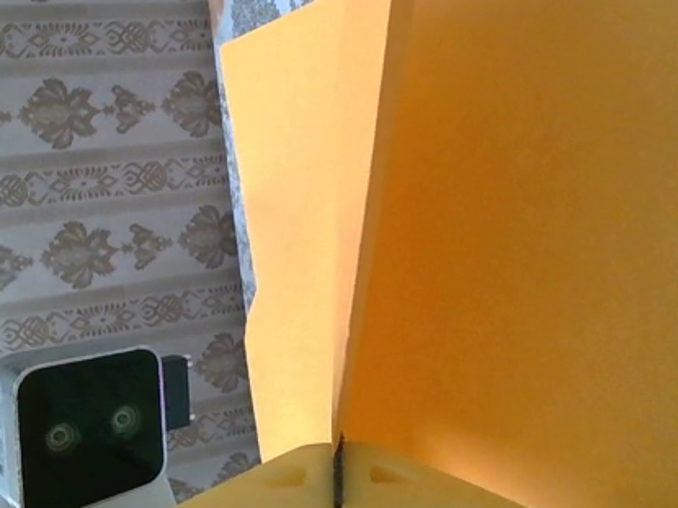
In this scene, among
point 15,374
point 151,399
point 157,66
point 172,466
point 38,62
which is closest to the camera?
point 15,374

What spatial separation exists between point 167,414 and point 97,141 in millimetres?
504

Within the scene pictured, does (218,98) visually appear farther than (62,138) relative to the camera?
Yes

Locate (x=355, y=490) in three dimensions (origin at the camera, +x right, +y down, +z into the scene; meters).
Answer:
(0.002, 0.028, 0.075)

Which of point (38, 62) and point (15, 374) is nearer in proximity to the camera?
point (15, 374)

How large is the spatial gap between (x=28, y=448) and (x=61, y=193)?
0.511 meters

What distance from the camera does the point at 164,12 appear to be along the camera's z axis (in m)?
0.642

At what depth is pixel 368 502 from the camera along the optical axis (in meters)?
0.073

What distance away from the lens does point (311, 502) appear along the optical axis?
2.87 inches

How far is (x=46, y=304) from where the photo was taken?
63.5cm

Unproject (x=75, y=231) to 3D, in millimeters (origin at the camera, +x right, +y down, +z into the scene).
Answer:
(-265, -23, 637)

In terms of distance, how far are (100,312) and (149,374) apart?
502mm

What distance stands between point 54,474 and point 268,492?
4.92 inches

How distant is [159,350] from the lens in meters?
0.685

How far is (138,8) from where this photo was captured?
2.074 ft

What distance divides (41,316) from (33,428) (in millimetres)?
513

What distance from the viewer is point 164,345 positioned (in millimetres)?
685

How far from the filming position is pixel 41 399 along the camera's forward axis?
0.560 feet

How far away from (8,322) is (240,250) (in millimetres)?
238

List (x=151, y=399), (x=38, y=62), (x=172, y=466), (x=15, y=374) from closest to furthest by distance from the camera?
(x=15, y=374) → (x=151, y=399) → (x=38, y=62) → (x=172, y=466)

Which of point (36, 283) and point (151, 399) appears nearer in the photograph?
point (151, 399)

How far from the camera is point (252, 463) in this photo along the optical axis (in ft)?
2.423

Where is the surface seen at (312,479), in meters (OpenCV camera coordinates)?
(-0.003, 0.028, 0.079)
